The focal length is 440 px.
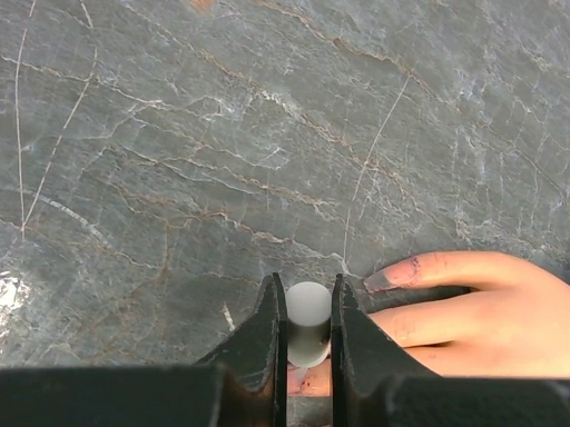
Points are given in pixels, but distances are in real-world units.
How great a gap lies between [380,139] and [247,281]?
3.91 inches

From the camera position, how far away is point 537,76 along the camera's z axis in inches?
10.95

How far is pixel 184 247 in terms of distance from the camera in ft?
0.570

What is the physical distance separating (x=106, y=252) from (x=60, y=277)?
1.7 cm

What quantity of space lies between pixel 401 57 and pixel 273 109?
3.37 inches

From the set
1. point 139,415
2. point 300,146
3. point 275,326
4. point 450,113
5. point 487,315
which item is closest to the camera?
point 139,415

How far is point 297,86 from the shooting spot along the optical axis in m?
0.208

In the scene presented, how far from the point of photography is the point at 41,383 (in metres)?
0.035

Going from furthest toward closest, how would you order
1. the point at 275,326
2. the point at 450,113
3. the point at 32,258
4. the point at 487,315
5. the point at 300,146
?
1. the point at 450,113
2. the point at 300,146
3. the point at 487,315
4. the point at 32,258
5. the point at 275,326

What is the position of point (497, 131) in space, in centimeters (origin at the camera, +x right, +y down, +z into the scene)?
(12.7, -4.9, 25.3)

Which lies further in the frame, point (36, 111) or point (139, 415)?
point (36, 111)

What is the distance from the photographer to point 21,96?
16.5 cm

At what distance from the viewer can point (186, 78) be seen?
0.188 metres

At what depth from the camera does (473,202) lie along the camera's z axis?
0.770 ft

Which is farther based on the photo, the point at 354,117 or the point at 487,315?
the point at 354,117

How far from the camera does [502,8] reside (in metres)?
0.278

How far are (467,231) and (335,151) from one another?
8.6cm

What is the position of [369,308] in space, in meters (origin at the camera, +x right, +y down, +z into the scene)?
(0.039, 0.044, 0.197)

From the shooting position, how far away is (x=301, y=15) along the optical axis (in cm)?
21.7

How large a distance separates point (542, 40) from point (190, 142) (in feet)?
0.833

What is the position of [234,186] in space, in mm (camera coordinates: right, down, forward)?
(-21, -11, 186)

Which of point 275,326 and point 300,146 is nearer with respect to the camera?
point 275,326

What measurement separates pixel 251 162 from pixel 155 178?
0.132ft
